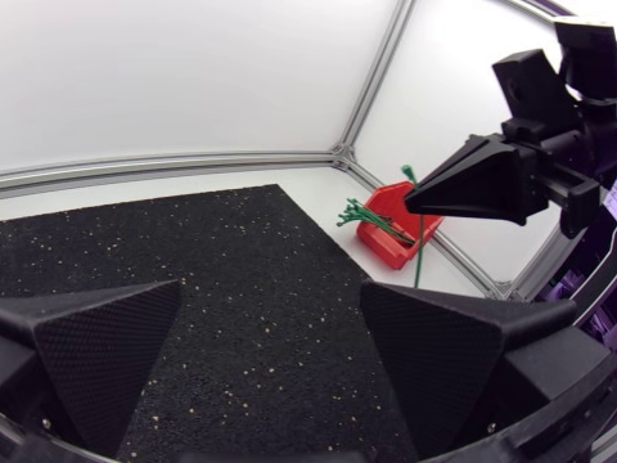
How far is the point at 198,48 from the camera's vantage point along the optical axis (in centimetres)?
44.9

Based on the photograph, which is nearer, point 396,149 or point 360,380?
point 360,380

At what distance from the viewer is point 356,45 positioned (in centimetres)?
71.5

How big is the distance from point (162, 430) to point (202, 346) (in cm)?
11.7

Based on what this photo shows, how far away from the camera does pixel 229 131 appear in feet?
2.116

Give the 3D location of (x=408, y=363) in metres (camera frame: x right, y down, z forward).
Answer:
(0.032, 0.041, 0.080)

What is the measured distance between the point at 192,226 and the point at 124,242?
0.121 m

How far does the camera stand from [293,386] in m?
0.320

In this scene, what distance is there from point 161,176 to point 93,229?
0.720ft

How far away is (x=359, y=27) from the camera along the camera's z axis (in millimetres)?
671

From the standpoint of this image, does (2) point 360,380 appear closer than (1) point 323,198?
Yes

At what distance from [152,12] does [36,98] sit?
0.829ft

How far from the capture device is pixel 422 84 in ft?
2.451

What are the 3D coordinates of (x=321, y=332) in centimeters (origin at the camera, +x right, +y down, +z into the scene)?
(2.2, 14.5, 40.3)

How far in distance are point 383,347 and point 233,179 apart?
2.001ft

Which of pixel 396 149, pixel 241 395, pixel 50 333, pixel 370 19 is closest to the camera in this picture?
pixel 50 333

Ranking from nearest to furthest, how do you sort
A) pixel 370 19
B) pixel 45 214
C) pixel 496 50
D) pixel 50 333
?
pixel 50 333
pixel 45 214
pixel 496 50
pixel 370 19

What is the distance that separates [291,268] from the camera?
0.482 meters

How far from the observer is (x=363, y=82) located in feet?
2.752

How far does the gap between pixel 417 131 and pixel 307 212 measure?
1.443 ft

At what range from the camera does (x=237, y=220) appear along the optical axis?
0.520 metres

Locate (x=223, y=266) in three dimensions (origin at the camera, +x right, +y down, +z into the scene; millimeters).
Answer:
(-127, 54, 422)

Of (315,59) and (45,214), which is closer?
(45,214)
